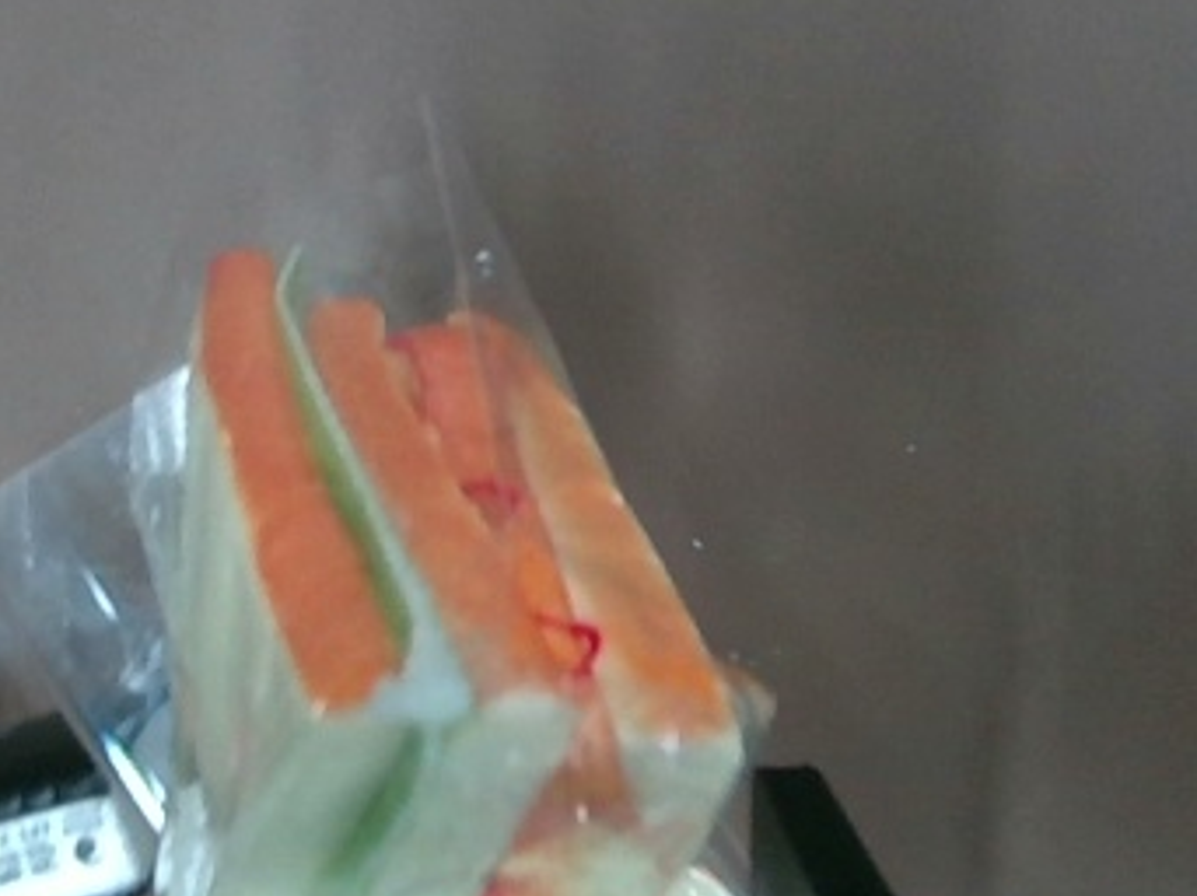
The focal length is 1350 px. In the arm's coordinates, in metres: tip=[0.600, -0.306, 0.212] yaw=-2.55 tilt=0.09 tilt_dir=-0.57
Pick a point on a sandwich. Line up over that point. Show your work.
Sandwich: at (407, 670)
Spot straight below the gripper: (371, 783)
Offset right in the image ≈ 0.007 m
Offset up in the image ≈ 0.023 m
Image right, in the arm's axes = (cos(yaw), sin(yaw)) = (cos(-2.55), sin(-2.55)) = (-0.830, -0.558)
Image up, in the arm's axes = (-sin(yaw), cos(yaw)) = (0.558, -0.830)
Move = offset right × image right + offset up × image up = 0.007 × (-0.830, -0.558) + 0.023 × (0.558, -0.830) = (0.007, -0.023) m
New position = tip + move = (0.600, -0.306) + (0.007, -0.023) = (0.607, -0.329) m
Length of the move = √(0.007² + (-0.023)²) = 0.024 m
Lined up before moving (within 0.02 m)? 0.024 ≥ 0.02, so no
